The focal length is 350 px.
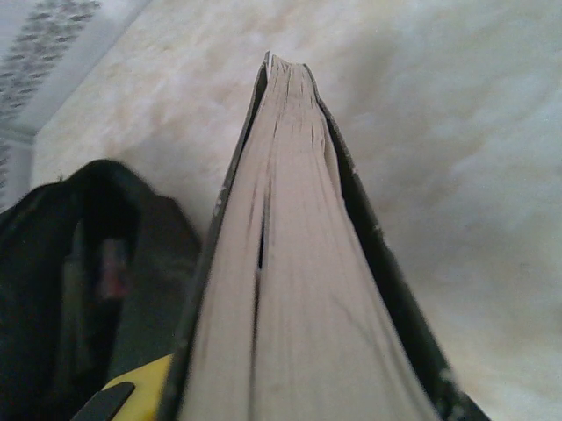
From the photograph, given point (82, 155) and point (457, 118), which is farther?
point (82, 155)

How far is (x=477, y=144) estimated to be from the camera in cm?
21.4

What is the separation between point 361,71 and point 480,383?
23.1 cm

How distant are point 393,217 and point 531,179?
0.082 m

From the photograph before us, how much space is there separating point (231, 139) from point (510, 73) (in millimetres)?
245

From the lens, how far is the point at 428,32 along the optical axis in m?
0.245

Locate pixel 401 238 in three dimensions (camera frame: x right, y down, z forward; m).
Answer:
(0.082, 0.016, 0.234)

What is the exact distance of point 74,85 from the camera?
2.242 feet

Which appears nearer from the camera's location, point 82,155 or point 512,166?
point 512,166

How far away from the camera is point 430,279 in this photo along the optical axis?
21.9cm

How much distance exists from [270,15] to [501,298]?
0.328 meters

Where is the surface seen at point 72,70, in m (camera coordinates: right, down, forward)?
(-0.410, -0.282, 0.670)

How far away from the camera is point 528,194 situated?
0.635 ft

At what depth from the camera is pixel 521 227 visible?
193mm

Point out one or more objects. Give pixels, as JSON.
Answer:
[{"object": "bag", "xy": [88, 289]}, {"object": "pale pages", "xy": [281, 289]}]

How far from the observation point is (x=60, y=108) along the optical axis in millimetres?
718

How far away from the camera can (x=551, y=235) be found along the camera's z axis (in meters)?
0.185
